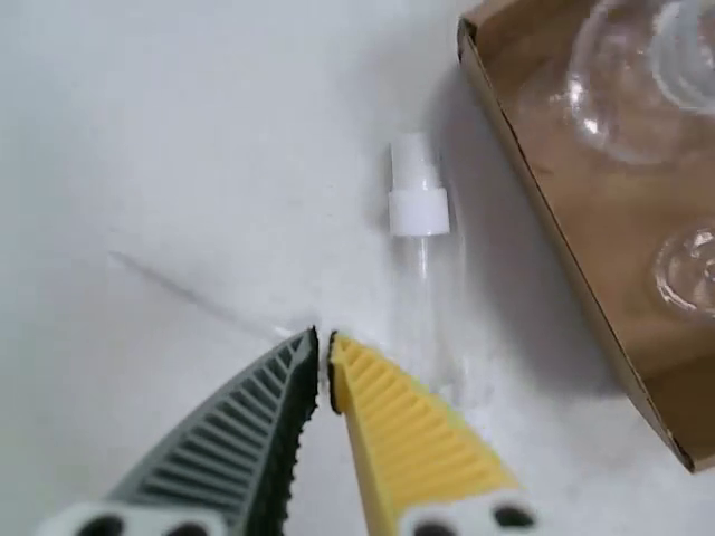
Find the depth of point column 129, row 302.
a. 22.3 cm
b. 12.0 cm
a
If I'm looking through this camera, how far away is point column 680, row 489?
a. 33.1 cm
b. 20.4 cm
b
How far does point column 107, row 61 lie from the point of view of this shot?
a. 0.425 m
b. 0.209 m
b
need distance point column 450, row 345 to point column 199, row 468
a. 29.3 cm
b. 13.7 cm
b
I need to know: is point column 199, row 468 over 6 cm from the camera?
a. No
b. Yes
b
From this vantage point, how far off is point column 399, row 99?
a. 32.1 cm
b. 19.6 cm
b
